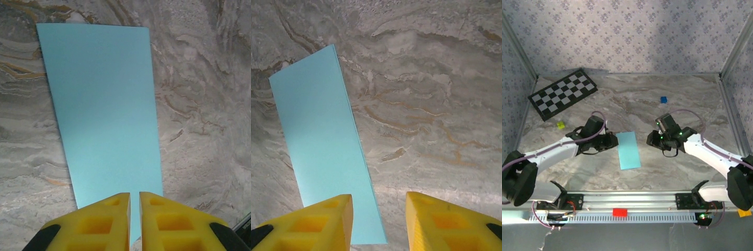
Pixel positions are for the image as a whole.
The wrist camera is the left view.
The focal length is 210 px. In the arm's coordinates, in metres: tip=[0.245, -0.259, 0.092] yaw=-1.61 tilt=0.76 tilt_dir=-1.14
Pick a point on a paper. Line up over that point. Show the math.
Paper: at (102, 104)
Spot straight below the gripper: (65, 162)
Gap right in the picture: about 0.031 m
Gap up in the picture: about 0.041 m
Picture right, in the arm's axes = (cos(yaw), sin(yaw)) = (cos(-1.61), sin(-1.61)) = (-0.039, -0.999)
Picture up, in the arm's axes = (-sin(yaw), cos(yaw)) = (0.999, -0.039)
Move = gap right * picture right + gap up * picture up = 0.031 * (-0.039, -0.999) + 0.041 * (0.999, -0.039) = (0.040, -0.033) m
New position = tip + move = (0.245, -0.259) + (0.040, -0.033) = (0.285, -0.292) m
Distance to move = sqrt(0.040^2 + (-0.033)^2) = 0.052 m
Lined up already (within 0.02 m)? 0.052 >= 0.02, so no
